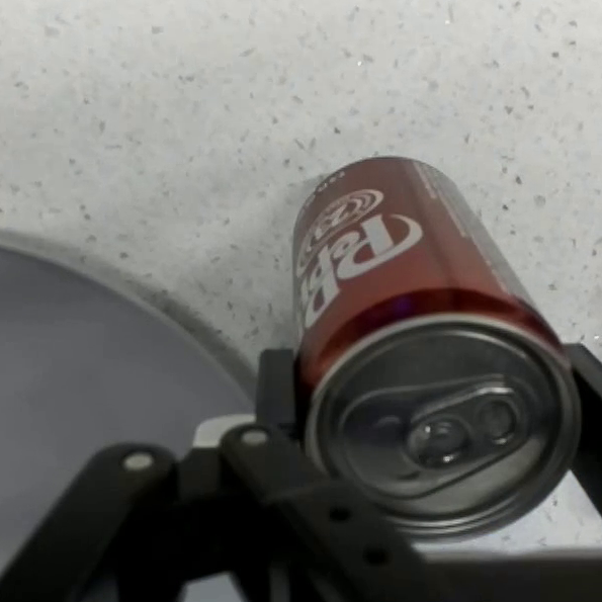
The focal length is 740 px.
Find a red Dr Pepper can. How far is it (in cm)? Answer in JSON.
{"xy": [436, 376], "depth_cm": 14.4}
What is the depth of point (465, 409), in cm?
14.6
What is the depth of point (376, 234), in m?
0.173
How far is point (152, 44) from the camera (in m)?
0.224
